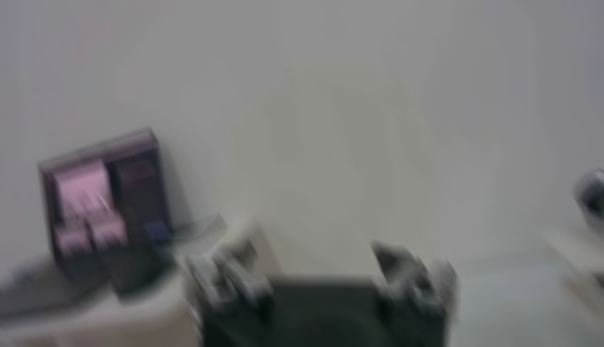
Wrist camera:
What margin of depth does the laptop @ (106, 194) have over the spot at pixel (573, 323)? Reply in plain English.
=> Close to 0.315 meters.
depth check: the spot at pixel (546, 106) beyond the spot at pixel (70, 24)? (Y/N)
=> N
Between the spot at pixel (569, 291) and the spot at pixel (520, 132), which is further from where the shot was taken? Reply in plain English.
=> The spot at pixel (520, 132), by depth.
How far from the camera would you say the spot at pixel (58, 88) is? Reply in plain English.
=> 0.781 meters or so.
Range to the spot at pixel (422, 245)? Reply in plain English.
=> Maybe 0.658 meters.
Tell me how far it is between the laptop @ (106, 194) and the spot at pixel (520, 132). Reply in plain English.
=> I get 0.925 meters.
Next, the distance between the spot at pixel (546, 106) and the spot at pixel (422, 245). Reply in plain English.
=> I get 0.354 meters.
